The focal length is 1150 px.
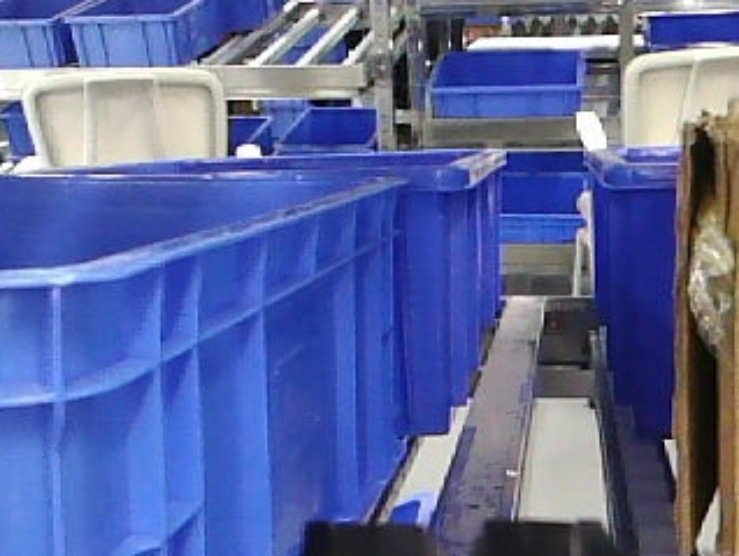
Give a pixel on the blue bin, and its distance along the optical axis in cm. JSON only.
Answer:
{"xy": [10, 447], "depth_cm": 27.2}

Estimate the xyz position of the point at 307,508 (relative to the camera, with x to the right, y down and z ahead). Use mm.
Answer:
(-25, 95, 477)

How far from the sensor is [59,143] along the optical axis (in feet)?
7.62

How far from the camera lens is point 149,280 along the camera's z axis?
0.30 meters

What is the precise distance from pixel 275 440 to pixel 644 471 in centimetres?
29.3

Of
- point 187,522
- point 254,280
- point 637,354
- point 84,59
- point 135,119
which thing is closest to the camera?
point 187,522

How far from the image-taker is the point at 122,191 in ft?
2.25

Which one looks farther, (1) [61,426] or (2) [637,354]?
(2) [637,354]

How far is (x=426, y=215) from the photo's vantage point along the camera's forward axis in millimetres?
658

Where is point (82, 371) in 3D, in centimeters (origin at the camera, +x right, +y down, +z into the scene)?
(-6.7, 2.2, 27.6)

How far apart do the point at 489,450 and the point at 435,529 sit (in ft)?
0.38

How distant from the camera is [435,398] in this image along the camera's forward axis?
689 millimetres

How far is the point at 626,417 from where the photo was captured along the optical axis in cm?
74.4

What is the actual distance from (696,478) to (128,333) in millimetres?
202

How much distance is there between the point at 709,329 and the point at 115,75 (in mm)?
2084

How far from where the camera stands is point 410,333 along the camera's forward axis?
663 millimetres

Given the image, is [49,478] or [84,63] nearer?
[49,478]

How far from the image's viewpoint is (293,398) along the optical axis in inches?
17.42
